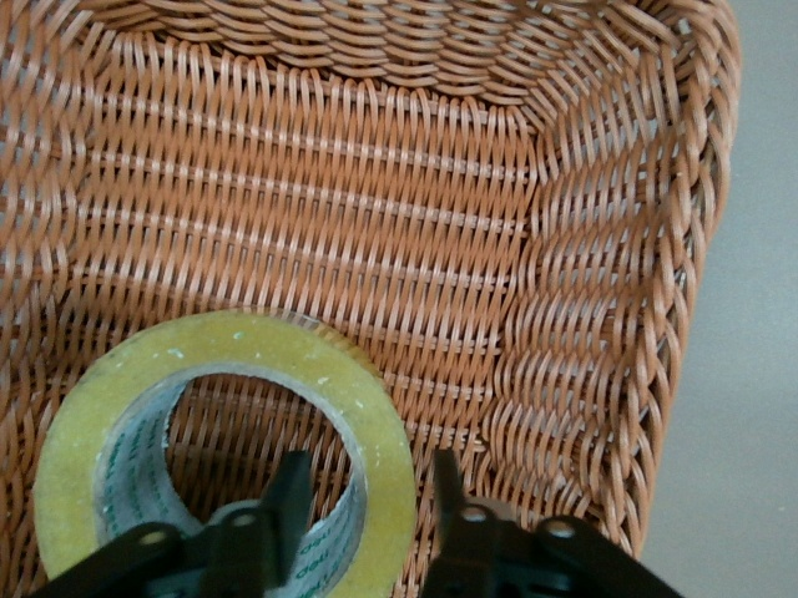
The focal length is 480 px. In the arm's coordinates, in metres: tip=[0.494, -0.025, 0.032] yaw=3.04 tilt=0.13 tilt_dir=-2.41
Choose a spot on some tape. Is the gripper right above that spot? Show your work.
Tape: at (226, 344)
Where the gripper would land: (370, 476)
Gap right in the picture ≈ -0.041 m
Gap up in the picture ≈ 0.048 m
Picture right, in the arm's axes = (cos(yaw), sin(yaw)) = (cos(3.04), sin(3.04)) = (-0.995, 0.101)
Picture up, in the arm's axes = (-sin(yaw), cos(yaw)) = (-0.101, -0.995)
Move = gap right * picture right + gap up * picture up = -0.041 * (-0.995, 0.101) + 0.048 * (-0.101, -0.995) = (0.036, -0.052) m
New position = tip + move = (0.494, -0.025) + (0.036, -0.052) = (0.530, -0.077) m
Length of the move = sqrt(0.036^2 + (-0.052)^2) = 0.063 m
Lined up (within 0.02 m)? 0.063 >= 0.02, so no
